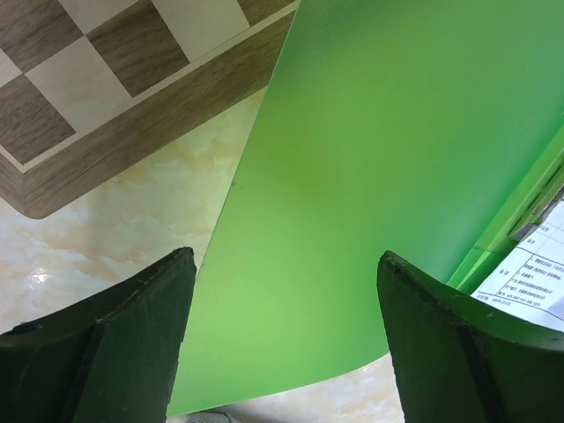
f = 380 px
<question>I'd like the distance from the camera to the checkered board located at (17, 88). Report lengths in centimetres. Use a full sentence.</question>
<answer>Seen from the camera, the checkered board located at (17, 88) lies at a depth of 16.0 centimetres.</answer>
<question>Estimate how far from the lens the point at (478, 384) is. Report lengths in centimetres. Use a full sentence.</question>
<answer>Looking through the camera, the point at (478, 384) is about 7.0 centimetres away.</answer>
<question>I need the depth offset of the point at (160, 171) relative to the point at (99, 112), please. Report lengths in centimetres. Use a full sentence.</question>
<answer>Measured from the camera, the point at (160, 171) sits behind the point at (99, 112) by 4.6 centimetres.</answer>
